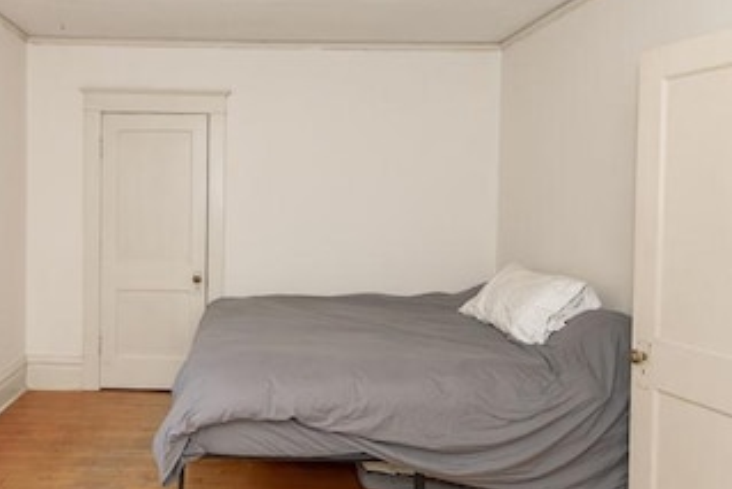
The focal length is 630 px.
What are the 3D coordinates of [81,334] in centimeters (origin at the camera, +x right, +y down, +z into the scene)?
(-203, 64, 421)

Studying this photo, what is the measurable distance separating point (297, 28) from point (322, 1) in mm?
606

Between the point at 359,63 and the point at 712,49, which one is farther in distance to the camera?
the point at 359,63

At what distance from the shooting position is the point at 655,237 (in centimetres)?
254

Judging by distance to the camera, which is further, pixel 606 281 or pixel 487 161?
pixel 487 161

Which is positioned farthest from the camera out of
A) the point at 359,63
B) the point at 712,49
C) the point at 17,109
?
the point at 359,63

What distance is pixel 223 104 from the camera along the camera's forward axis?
14.2 ft

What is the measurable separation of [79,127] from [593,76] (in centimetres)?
323

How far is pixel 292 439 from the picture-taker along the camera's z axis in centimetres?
257

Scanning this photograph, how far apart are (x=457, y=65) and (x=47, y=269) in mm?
3280

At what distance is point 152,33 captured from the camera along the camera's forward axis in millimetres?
3939

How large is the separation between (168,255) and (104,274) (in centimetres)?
48

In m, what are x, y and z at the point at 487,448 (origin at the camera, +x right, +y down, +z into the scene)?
(0.45, 0.81, 2.74)

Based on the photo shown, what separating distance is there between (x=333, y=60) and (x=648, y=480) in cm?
311

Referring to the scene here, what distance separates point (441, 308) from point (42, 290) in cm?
273

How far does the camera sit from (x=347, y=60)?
177 inches

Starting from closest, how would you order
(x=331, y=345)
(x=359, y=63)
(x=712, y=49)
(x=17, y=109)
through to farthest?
(x=712, y=49), (x=331, y=345), (x=17, y=109), (x=359, y=63)

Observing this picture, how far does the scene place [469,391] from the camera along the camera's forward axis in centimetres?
274

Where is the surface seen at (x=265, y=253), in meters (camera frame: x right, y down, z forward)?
(-0.76, 0.06, 4.50)

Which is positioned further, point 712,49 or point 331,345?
point 331,345

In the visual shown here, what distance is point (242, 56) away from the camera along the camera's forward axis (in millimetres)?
4325

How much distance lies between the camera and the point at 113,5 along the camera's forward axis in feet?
10.9

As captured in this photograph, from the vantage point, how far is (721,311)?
232cm
